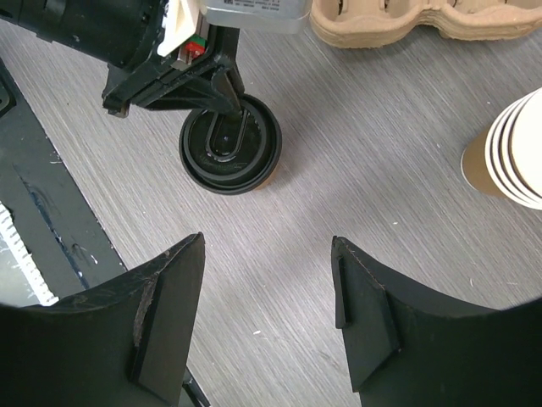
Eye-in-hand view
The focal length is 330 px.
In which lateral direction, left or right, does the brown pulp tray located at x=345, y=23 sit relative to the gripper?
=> Right.
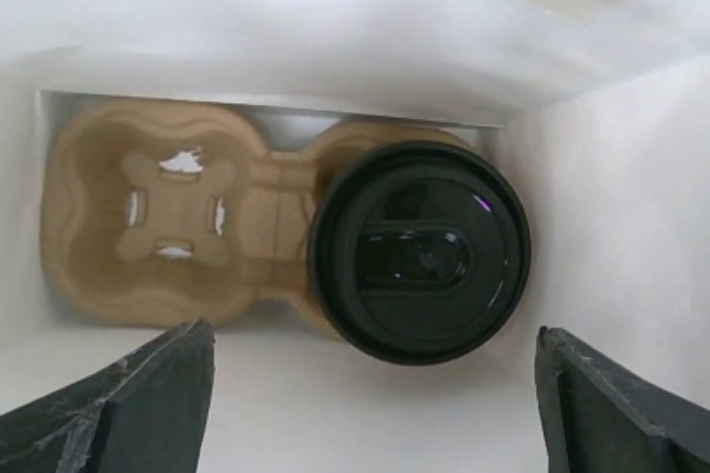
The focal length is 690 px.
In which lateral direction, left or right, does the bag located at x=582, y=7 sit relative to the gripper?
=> Right.
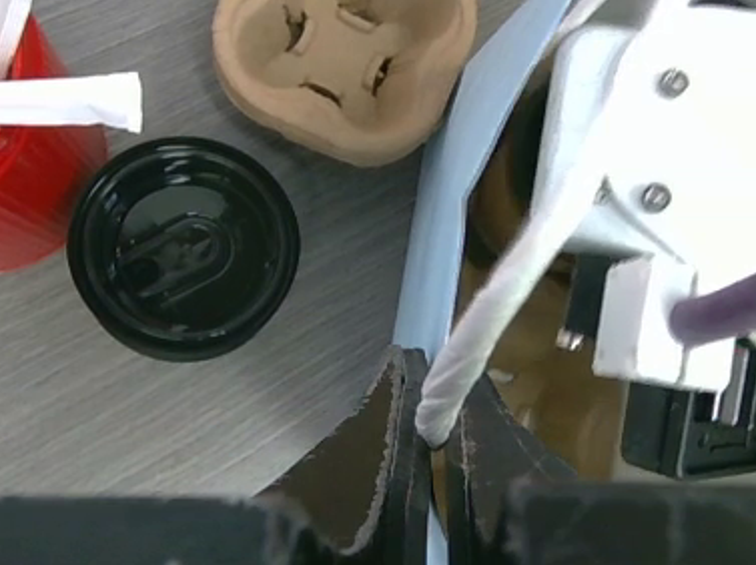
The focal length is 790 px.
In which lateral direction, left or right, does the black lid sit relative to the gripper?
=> Left.
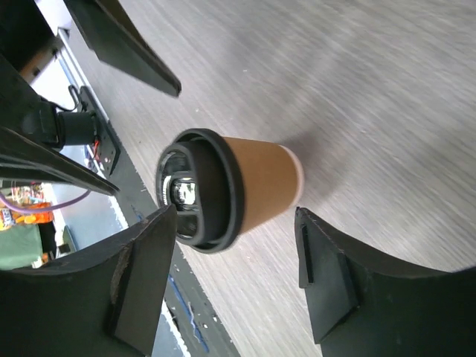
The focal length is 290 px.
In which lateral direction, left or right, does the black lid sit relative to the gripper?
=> Left.
